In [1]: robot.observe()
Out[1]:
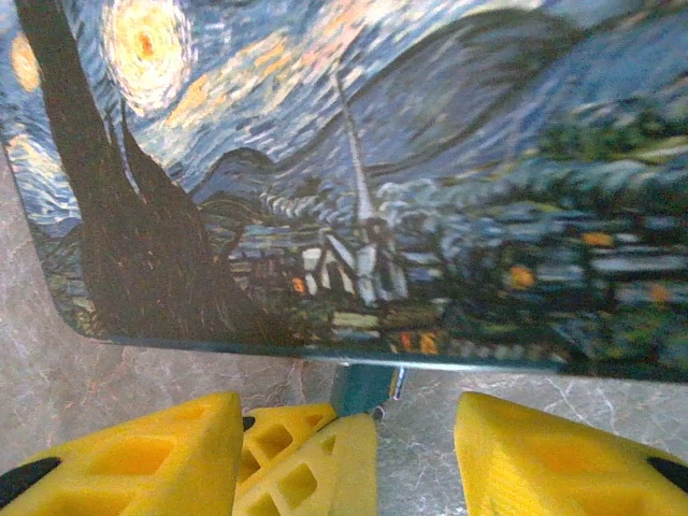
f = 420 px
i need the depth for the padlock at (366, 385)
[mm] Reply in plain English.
Roughly 127 mm from the viewpoint.
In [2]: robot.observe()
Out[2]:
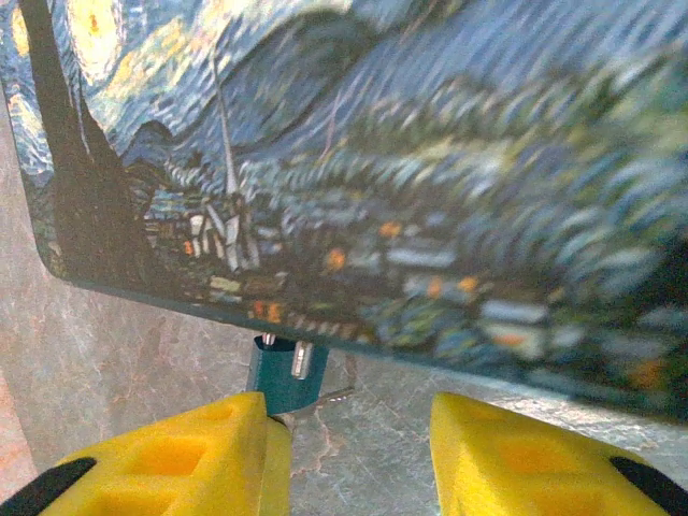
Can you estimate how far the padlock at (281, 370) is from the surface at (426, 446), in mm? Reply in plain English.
That's roughly 62 mm.
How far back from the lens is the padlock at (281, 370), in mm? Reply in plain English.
Somewhere near 127 mm.
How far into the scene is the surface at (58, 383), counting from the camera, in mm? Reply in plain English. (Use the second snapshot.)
Somewhere near 375 mm.
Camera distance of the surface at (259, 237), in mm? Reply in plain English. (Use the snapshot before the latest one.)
That's 74 mm.
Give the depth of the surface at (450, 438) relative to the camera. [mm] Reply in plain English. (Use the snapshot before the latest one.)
Estimated at 153 mm.
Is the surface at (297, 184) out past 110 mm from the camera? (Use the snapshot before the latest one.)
no
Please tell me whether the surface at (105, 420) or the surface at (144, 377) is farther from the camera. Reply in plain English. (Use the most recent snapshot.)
The surface at (105, 420) is the farther one.
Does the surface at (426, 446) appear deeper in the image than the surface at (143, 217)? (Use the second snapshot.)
yes
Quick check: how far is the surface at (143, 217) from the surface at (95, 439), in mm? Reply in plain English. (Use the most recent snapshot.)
They're about 341 mm apart.
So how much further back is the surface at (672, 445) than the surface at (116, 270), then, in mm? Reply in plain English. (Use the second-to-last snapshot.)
By about 24 mm.
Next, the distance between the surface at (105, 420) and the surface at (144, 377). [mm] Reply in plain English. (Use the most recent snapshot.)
Roughly 94 mm in a straight line.
